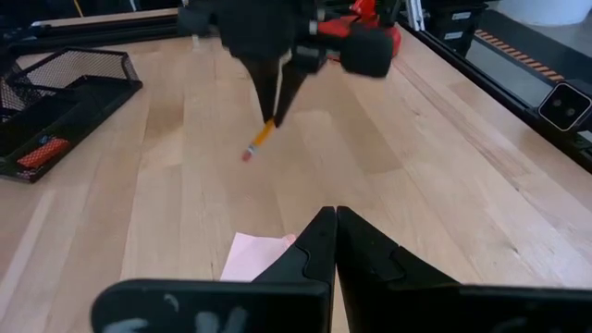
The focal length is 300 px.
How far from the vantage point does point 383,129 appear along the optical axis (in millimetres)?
368

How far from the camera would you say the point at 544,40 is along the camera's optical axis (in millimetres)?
2331

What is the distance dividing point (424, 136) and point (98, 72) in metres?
0.474

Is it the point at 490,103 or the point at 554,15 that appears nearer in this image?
the point at 490,103

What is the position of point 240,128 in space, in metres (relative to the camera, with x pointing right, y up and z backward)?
(-0.073, 0.052, -0.375)

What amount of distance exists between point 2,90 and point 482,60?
2534 mm

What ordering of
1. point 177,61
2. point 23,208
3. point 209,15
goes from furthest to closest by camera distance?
point 177,61
point 23,208
point 209,15

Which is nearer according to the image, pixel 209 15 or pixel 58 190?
pixel 209 15

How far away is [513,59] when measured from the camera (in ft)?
6.976

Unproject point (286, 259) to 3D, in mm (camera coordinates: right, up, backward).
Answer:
(-3, -20, -67)

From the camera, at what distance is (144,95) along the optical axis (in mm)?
432

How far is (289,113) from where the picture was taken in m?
0.395

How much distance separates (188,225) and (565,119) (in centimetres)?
42.3

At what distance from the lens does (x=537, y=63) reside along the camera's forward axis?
2.073 meters

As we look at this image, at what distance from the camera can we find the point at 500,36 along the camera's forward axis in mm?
2409

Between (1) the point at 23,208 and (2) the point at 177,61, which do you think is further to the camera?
(2) the point at 177,61

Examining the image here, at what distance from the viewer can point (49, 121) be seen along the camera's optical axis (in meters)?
0.357

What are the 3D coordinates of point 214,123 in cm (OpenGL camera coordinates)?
(-10.8, 5.9, -38.3)

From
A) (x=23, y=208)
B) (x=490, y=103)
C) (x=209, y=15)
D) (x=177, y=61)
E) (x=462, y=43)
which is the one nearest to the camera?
(x=209, y=15)

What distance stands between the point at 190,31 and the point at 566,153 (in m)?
0.418

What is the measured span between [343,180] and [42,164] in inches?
12.89

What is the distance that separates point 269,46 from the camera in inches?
7.77

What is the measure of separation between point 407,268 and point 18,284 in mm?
314
